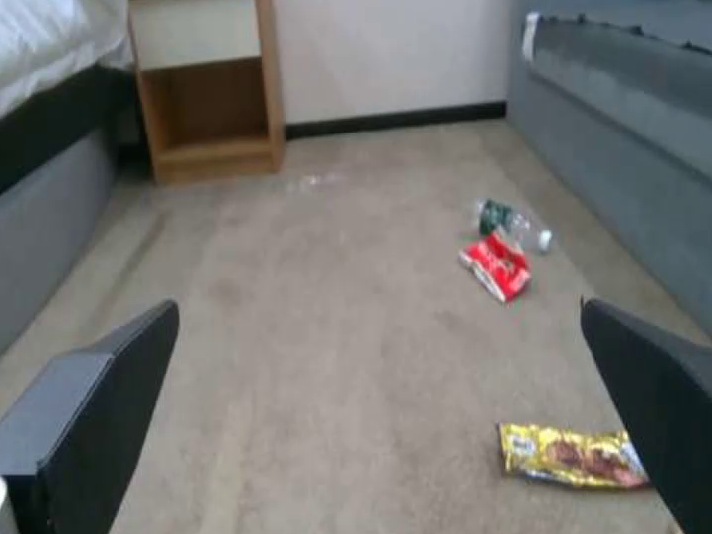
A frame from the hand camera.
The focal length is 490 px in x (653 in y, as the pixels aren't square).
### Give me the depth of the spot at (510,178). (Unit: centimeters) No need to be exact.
139

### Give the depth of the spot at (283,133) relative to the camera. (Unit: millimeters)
1769

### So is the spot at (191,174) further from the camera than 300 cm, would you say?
No

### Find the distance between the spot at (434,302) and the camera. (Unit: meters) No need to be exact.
0.92

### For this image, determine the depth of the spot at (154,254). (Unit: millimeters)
1178

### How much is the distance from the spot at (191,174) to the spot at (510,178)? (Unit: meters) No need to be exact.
0.99

